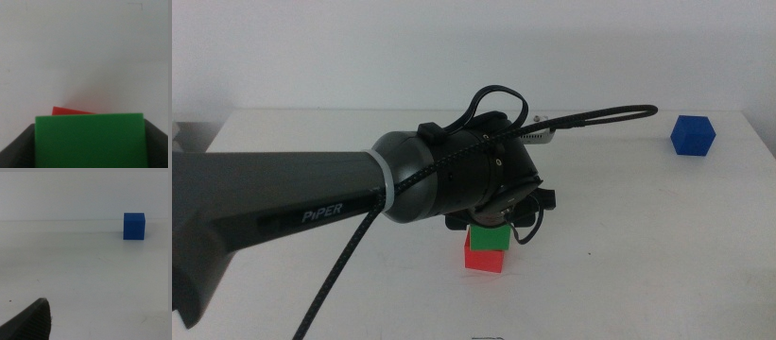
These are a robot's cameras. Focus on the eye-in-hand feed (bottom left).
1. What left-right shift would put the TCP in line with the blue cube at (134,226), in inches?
3 in right or so.
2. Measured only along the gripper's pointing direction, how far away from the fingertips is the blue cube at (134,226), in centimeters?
Around 39 cm to go.
